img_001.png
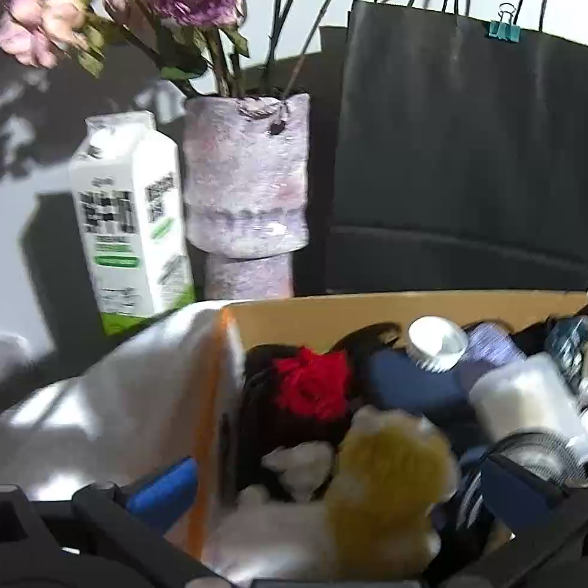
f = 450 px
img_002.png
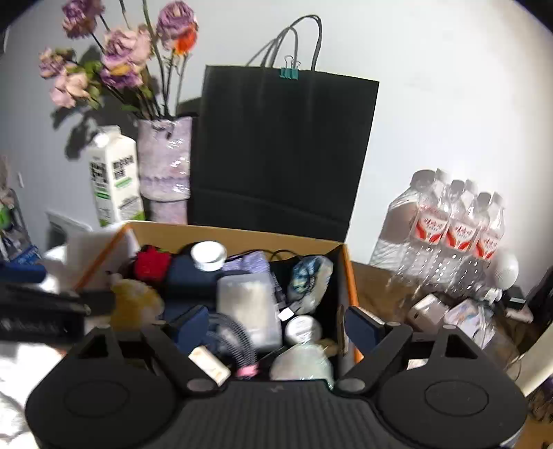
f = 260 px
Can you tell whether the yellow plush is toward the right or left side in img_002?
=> left
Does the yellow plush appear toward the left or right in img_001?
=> right
